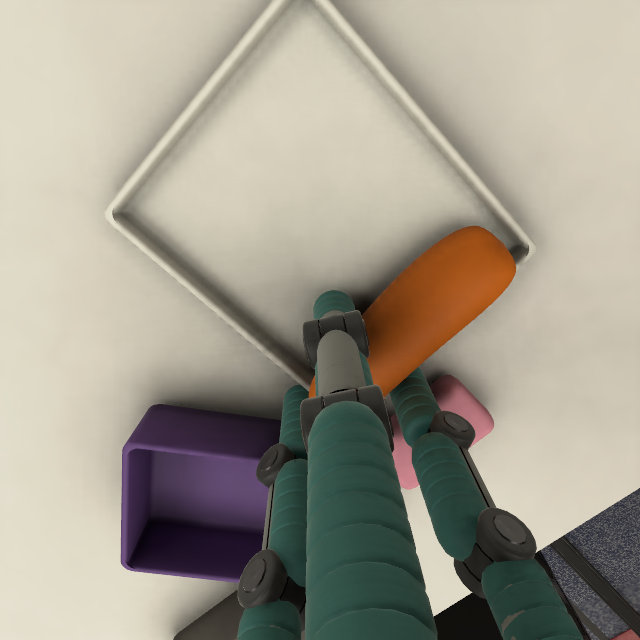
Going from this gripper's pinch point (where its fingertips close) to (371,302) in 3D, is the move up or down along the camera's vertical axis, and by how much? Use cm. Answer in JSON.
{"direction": "up", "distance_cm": 3.0}

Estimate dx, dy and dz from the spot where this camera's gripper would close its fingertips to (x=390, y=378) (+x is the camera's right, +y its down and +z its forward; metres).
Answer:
(0.013, -0.003, -0.019)

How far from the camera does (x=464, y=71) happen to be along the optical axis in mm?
153

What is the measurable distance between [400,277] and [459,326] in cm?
2.7

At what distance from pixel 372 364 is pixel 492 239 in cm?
6.0

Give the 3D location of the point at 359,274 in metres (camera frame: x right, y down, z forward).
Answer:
(0.015, -0.017, 0.173)

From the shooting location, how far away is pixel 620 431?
0.202 meters

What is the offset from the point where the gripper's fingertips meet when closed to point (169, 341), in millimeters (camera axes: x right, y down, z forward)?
(-73, -14, 11)

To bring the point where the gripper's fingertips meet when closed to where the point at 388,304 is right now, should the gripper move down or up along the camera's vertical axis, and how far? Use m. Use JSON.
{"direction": "up", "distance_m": 0.029}

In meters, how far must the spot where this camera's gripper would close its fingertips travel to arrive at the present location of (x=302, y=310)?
0.033

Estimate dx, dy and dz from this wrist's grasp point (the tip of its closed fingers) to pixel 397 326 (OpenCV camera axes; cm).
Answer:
(1.5, -2.1, -2.2)

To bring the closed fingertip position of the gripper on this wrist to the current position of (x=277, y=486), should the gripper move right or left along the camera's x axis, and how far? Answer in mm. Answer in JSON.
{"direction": "left", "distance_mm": 25}

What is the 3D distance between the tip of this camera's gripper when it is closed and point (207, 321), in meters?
0.062

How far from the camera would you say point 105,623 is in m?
0.240

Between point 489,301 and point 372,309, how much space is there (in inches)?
1.57

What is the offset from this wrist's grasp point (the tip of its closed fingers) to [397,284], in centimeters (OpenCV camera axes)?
(1.6, -3.6, -1.5)

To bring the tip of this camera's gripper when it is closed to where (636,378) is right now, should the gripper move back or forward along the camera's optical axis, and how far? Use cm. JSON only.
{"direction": "forward", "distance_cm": 1.9}

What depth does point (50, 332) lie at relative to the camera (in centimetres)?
18.4

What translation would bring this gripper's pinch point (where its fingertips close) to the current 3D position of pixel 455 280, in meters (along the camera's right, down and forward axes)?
(0.033, -0.036, -0.026)

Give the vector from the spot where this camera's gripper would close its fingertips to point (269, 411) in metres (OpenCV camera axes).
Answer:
(-0.034, 0.017, 0.023)
